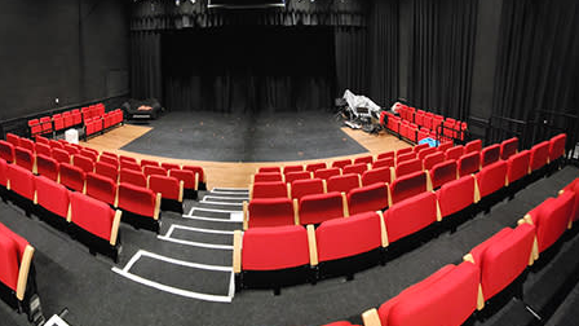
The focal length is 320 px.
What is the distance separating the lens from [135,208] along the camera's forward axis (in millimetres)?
4057

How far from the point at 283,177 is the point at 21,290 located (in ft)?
13.9

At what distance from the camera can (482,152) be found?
19.7 ft

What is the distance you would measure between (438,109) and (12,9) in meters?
15.6

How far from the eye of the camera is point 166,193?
4.98m

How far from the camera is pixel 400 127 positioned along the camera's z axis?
1290cm

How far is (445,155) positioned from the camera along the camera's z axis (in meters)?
6.42

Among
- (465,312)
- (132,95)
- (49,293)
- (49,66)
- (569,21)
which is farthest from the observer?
(132,95)

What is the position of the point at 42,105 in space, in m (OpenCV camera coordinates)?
(-9.48, -2.19, 11.45)

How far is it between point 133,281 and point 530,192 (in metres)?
5.54

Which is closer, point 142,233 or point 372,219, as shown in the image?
point 372,219

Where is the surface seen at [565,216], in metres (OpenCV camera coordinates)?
(2.51, 0.50, 3.19)

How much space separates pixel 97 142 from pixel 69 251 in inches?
396

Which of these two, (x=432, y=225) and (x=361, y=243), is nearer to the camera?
(x=361, y=243)

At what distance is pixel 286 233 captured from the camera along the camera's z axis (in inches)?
108

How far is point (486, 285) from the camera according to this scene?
226 centimetres

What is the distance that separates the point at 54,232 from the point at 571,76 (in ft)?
35.3

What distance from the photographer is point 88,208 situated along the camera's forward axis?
320 cm

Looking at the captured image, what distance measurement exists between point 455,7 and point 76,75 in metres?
15.2

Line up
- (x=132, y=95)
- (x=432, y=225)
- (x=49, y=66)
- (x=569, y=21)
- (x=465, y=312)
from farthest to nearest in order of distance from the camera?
(x=132, y=95), (x=49, y=66), (x=569, y=21), (x=432, y=225), (x=465, y=312)

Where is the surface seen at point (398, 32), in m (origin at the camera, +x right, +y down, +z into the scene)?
(4.95, -5.98, 15.44)

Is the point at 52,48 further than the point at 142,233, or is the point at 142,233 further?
the point at 52,48

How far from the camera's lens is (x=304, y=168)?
711 centimetres
